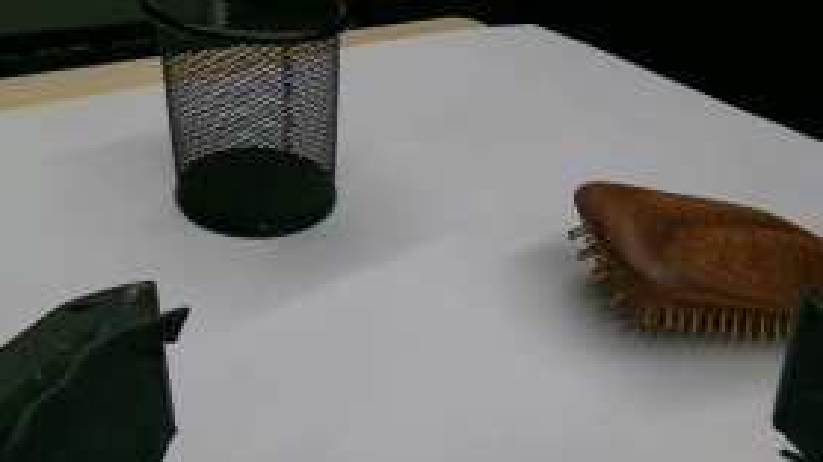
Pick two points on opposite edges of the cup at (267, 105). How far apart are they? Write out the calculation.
Real size: about 7.5 cm
Opposite edges: (167, 105), (336, 105)
Size in pixels = 336 - 167 = 169 px
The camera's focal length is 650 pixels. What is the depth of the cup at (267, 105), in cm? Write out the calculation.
Distance from the camera = focal length * real size / size in pixels = 650 * 7.5 / 169 = 28.8 cm
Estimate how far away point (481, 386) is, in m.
0.258
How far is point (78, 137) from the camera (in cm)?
36.7
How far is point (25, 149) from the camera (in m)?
0.350
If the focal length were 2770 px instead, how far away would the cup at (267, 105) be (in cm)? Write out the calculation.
Distance from the camera = focal length * real size / size in pixels = 2770 * 7.5 / 169 = 122.9 cm
